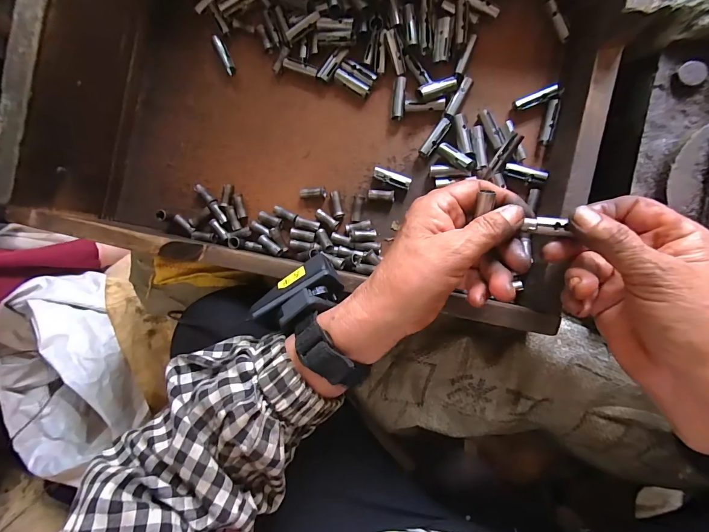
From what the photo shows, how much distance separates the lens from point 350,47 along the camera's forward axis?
33.0 cm

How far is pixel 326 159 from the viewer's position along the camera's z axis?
0.351m

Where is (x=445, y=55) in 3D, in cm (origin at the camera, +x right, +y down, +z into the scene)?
(8.2, -18.8, 31.1)

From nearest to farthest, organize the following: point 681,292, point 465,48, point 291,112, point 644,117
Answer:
point 681,292 < point 644,117 < point 465,48 < point 291,112

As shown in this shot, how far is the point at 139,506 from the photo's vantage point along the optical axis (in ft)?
0.696

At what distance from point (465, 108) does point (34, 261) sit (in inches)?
27.67

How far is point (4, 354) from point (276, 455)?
2.318 ft

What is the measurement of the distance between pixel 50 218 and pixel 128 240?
0.078 metres

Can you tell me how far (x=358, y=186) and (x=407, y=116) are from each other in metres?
0.081

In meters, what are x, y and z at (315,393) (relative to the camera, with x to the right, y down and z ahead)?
(-0.027, 0.088, 0.240)

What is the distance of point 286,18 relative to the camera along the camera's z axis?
13.37 inches

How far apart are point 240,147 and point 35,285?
0.480 m

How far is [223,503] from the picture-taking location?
227 millimetres

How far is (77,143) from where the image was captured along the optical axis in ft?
1.087

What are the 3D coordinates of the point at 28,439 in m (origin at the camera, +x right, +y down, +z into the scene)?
(-0.603, 0.321, 0.641)

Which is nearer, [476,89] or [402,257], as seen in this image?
[402,257]

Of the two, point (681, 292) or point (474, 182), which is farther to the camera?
point (474, 182)

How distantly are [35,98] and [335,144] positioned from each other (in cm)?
24.9

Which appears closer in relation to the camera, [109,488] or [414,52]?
[109,488]

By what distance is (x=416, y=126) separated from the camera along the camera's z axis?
33.3cm

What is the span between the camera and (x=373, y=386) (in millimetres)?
335

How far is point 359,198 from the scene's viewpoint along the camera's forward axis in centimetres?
33.5

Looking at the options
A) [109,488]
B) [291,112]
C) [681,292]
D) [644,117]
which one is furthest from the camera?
[291,112]
